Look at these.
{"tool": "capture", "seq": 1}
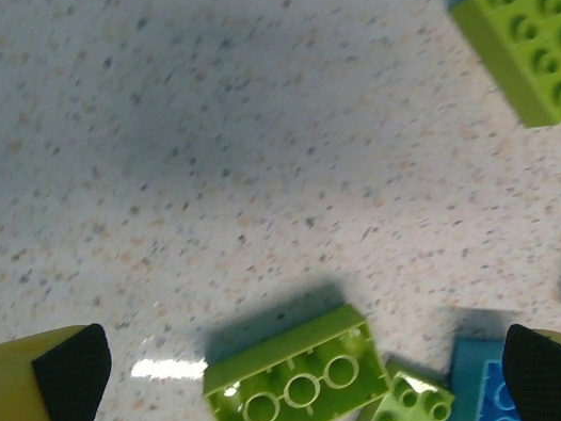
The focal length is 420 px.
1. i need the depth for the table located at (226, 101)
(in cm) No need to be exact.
16
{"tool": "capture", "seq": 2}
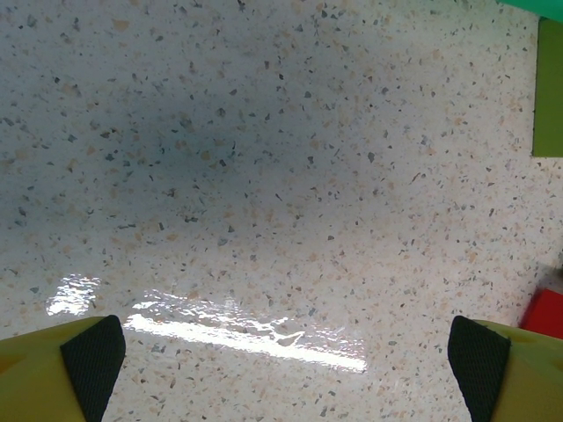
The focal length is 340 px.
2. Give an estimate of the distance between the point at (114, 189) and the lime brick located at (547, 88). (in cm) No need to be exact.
20
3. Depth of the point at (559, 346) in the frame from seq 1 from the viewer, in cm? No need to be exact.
7
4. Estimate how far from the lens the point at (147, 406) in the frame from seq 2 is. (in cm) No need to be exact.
14
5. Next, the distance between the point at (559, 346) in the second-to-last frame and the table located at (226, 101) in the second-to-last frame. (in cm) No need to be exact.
13
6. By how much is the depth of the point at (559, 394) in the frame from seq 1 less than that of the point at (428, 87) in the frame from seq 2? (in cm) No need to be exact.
8
